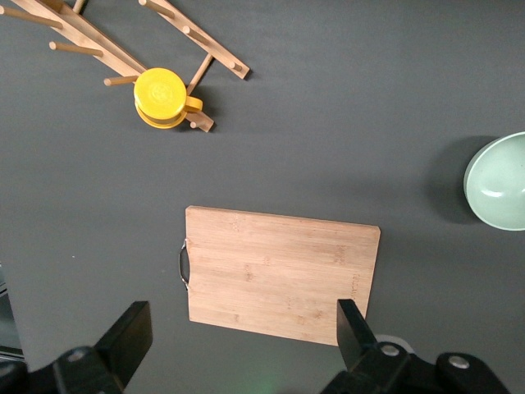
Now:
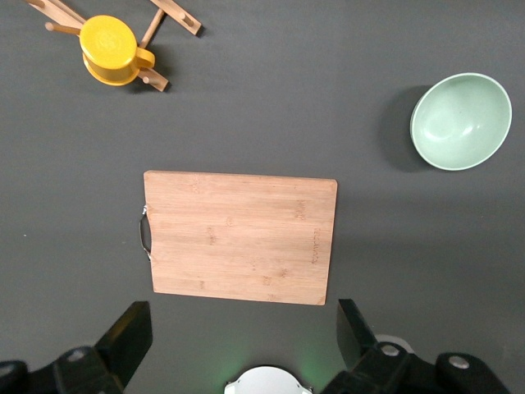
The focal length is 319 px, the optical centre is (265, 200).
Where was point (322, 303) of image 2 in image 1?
hidden
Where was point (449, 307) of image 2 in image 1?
[495, 365]
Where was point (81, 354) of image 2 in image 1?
on the gripper
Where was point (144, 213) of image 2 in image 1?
[184, 246]
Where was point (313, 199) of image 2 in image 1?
[354, 246]
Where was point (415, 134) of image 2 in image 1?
[468, 186]
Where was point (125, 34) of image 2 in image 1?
[177, 86]
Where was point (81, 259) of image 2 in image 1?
[123, 283]
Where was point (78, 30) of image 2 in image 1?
[132, 79]
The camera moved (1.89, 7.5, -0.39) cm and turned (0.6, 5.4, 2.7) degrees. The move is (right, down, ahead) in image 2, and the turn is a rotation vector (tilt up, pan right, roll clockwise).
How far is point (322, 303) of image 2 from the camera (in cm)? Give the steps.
Match in image 1: hidden, so can't triangulate
Depth ≈ 59.1 cm
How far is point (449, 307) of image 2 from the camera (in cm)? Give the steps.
Match in image 1: (495, 365)
Lens distortion: small
Corrected for the turn = (495, 365) rotated by (-0.6, -5.4, -2.7) degrees = (460, 349)
Parallax in y = 349 − 307 = 42 px
Pixels from centre = 349 − 200 = 149 px
Depth = (focal length × move down − pixels from centre × move ahead) / parallax = (319 × 7.5 − 149 × (-0.39)) / 42 = (2392.5 − (-58.11)) / 42 = 2450.61 / 42 = 58.3 cm
